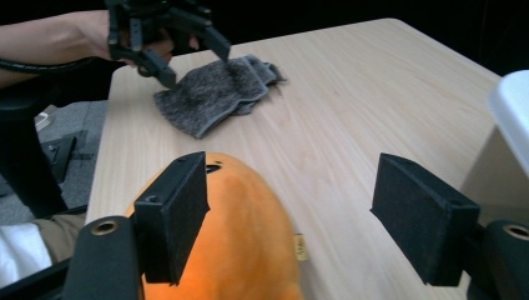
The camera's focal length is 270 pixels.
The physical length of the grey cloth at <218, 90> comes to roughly 17.5 centimetres.
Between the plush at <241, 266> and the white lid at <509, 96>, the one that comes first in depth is the plush.
